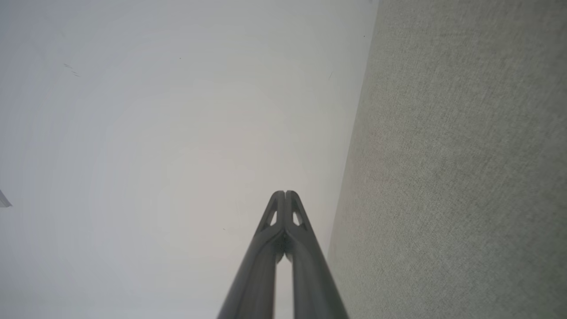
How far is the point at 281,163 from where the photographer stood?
2.078ft

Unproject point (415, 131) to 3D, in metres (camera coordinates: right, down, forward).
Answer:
(0.120, -0.025, 0.199)

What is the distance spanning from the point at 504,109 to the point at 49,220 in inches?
43.67

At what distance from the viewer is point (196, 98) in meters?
0.54

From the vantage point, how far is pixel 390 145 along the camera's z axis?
24.4 centimetres

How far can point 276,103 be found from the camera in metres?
0.55

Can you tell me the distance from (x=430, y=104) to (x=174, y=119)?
56.0 cm

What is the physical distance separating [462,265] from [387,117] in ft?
0.52

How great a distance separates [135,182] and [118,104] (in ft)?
0.77

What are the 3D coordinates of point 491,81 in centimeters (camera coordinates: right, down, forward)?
(12.5, -4.7, 12.7)

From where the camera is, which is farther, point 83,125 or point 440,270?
point 83,125

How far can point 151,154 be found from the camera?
2.000 ft

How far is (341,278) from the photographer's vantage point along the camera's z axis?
0.42m

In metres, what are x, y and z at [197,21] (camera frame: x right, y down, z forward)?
(-0.183, -0.293, 0.464)

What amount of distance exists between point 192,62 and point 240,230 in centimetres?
53.5

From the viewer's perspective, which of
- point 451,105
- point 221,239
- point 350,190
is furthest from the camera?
point 221,239

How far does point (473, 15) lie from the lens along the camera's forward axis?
5.46 inches

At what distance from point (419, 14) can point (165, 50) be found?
501 millimetres

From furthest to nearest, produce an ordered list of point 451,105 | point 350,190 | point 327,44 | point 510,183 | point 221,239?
point 221,239 → point 327,44 → point 350,190 → point 451,105 → point 510,183

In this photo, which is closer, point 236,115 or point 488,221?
point 488,221

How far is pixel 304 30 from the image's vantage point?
475mm

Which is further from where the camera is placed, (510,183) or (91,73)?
(91,73)

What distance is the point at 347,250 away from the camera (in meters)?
0.38
